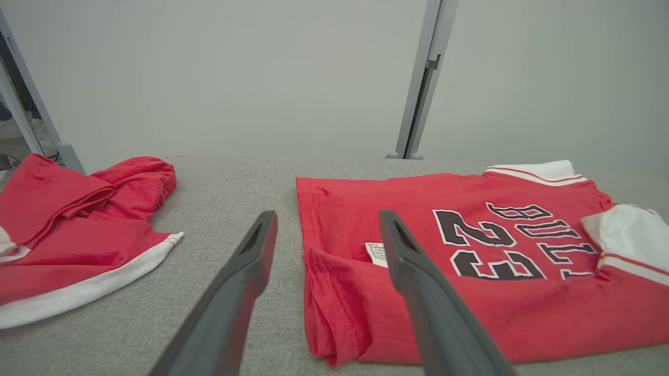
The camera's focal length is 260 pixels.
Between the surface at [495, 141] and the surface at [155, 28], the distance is 932 mm.
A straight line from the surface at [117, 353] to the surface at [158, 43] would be 687 mm long.
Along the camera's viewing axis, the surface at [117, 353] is 156 mm out.
